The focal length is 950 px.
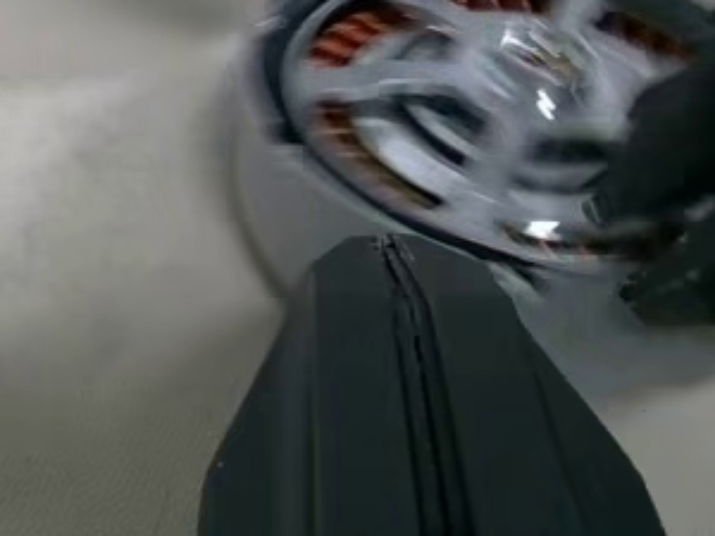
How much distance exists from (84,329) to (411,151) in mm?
51

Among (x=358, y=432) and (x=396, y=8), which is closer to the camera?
(x=358, y=432)

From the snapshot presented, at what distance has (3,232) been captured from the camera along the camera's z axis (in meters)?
0.135

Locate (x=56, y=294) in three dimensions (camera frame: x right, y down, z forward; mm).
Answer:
(-42, 4, 129)

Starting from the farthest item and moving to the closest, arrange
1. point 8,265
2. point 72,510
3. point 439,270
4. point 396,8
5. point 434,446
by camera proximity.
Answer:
point 396,8 > point 8,265 > point 72,510 > point 439,270 > point 434,446

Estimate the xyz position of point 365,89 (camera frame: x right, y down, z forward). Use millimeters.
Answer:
(1, -27, 139)

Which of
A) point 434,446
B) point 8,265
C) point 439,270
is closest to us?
point 434,446

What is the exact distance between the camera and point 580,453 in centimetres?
6.7

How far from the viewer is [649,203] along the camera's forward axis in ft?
0.407

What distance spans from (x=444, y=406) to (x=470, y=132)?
0.078 meters

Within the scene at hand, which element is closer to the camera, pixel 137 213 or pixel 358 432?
pixel 358 432

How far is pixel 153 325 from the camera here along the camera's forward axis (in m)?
0.128

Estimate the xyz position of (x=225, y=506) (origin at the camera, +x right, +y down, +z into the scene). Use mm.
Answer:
(-9, 16, 65)

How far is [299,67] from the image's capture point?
13.9cm

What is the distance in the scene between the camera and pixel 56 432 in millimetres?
115

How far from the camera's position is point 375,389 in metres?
0.068

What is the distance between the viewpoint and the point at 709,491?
0.127m

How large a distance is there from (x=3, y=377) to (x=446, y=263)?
0.062 m

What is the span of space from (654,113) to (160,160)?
0.252 feet

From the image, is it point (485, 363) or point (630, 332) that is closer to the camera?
point (485, 363)

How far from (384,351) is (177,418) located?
0.181ft

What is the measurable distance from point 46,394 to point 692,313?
0.082m

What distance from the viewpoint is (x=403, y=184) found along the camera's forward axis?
0.129m
